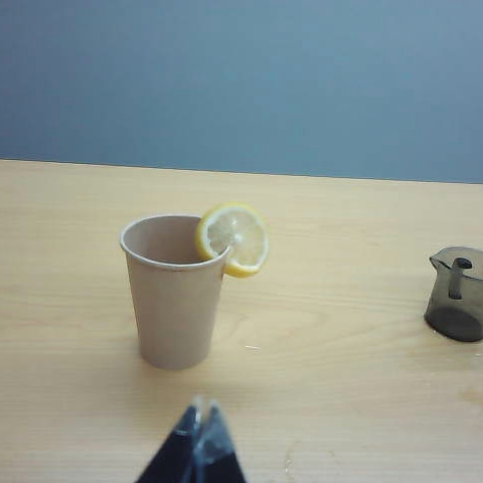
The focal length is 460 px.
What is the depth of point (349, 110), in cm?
70.0
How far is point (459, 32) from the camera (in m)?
0.66
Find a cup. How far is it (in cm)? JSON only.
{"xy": [175, 286], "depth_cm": 28.5}
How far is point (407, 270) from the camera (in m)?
0.48
